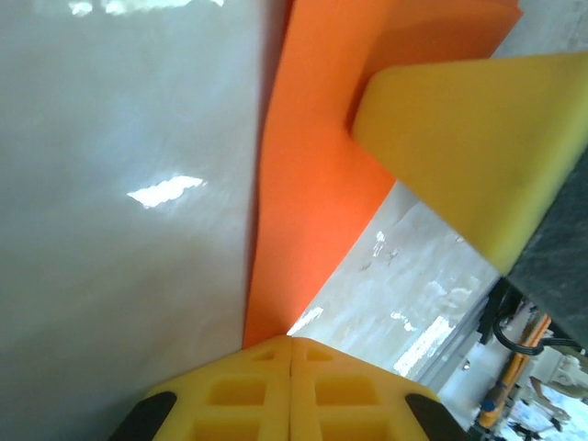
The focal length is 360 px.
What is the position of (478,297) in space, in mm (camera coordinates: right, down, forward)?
(138, 53, 260)

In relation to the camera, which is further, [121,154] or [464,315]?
[464,315]

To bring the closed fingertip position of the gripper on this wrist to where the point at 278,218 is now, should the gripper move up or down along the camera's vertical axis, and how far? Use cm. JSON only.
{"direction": "up", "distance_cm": 3.5}

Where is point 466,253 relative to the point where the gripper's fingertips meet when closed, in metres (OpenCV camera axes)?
(0.092, -0.019, 0.093)

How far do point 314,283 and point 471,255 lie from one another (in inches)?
5.57

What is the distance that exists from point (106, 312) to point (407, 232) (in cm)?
9.7

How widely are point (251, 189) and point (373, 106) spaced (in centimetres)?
2.7

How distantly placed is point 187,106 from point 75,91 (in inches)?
0.56

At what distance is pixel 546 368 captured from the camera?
113.8 cm

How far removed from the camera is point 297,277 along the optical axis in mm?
85

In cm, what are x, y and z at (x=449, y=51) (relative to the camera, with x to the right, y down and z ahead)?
(4.0, -4.3, 8.9)

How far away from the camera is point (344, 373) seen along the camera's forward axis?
0.071m

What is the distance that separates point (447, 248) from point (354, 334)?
6.8 centimetres

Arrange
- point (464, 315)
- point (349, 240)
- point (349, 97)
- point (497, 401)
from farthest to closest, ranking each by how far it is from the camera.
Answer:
point (497, 401) → point (464, 315) → point (349, 240) → point (349, 97)

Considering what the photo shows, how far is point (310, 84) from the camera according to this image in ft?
0.205

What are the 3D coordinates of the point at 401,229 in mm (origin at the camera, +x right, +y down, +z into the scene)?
(37, 2, 117)

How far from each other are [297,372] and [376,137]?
1.88 inches

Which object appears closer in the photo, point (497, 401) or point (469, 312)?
point (469, 312)

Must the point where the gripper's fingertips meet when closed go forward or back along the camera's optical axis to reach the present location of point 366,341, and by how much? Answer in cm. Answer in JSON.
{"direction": "forward", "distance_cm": 4.1}

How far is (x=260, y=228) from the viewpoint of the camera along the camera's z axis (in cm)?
6.9

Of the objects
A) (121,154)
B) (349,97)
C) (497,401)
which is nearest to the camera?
(121,154)

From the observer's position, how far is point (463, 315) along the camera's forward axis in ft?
0.820

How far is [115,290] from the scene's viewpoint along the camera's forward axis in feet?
0.176

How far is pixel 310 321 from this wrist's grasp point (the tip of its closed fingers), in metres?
0.010

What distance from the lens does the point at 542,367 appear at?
114.6 centimetres

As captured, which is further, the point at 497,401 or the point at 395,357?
the point at 497,401

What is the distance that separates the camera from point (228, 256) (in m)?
0.067
